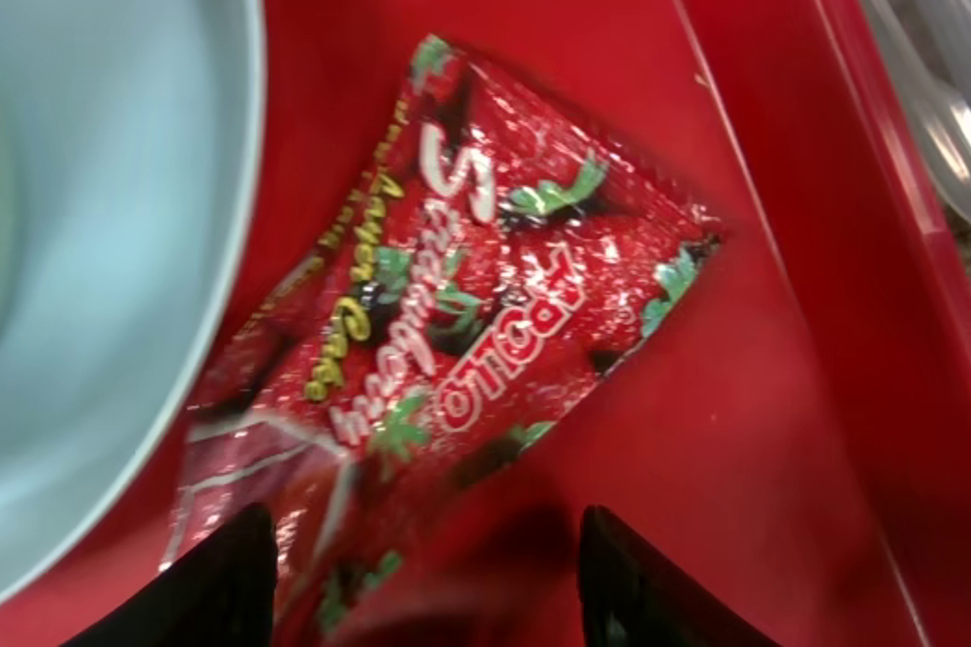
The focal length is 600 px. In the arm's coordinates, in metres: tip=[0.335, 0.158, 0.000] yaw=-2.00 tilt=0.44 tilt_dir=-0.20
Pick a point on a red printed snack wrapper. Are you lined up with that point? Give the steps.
Red printed snack wrapper: pixel (499, 267)
Spot straight below the gripper: (427, 525)
Error right in the image ≈ 0.012 m
Error up in the image ≈ 0.042 m
Image right, in the arm's axes = (cos(yaw), sin(yaw)) = (cos(-2.00), sin(-2.00)) = (-0.416, -0.909)
Image up, in the arm's axes = (-sin(yaw), cos(yaw)) = (0.909, -0.416)
Move = error right × image right + error up × image up = 0.012 × (-0.416, -0.909) + 0.042 × (0.909, -0.416) = (0.033, -0.028) m
New position = tip + move = (0.335, 0.158) + (0.033, -0.028) = (0.368, 0.130) m
Distance to move = √(0.033² + (-0.028)²) = 0.043 m
Lined up (within 0.02 m)? 0.043 ≥ 0.02, so no
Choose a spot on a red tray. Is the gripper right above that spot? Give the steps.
Red tray: pixel (795, 442)
Spot straight below the gripper: (427, 525)
Error right in the image ≈ 0.060 m
Error up in the image ≈ 0.014 m
Image right, in the arm's axes = (cos(yaw), sin(yaw)) = (cos(-2.00), sin(-2.00)) = (-0.416, -0.909)
Image up, in the arm's axes = (-sin(yaw), cos(yaw)) = (0.909, -0.416)
Move = error right × image right + error up × image up = 0.060 × (-0.416, -0.909) + 0.014 × (0.909, -0.416) = (-0.012, -0.060) m
New position = tip + move = (0.335, 0.158) + (-0.012, -0.060) = (0.323, 0.098) m
Distance to move = √((-0.012)² + (-0.060)²) = 0.061 m
Lined up (within 0.02 m)? 0.061 ≥ 0.02, so no
